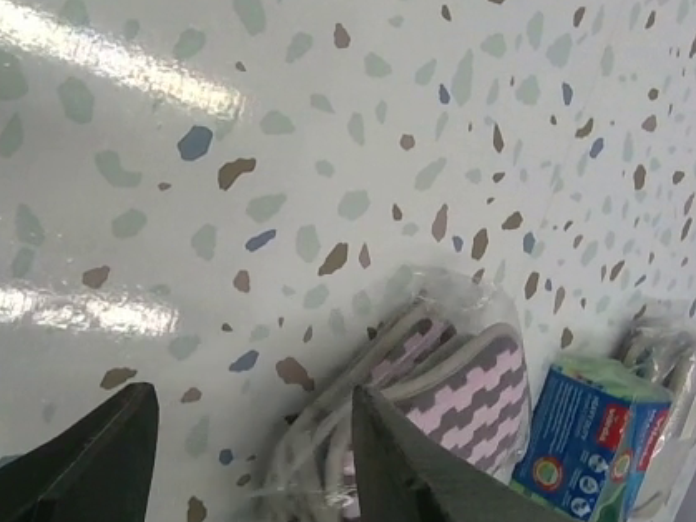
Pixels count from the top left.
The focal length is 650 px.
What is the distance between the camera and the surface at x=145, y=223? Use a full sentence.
The estimated depth of the surface at x=145, y=223 from the camera is 24.5 cm.
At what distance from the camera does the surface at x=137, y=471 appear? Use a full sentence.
In camera coordinates, the surface at x=137, y=471 has a depth of 12.1 cm.
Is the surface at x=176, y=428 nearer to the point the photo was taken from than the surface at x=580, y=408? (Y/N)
Y
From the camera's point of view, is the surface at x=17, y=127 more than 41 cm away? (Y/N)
N
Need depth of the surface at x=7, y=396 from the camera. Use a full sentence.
As far as I can tell, the surface at x=7, y=396 is 22.5 cm from the camera.
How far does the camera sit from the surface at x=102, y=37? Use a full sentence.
The distance from the camera to the surface at x=102, y=37 is 21.6 cm.
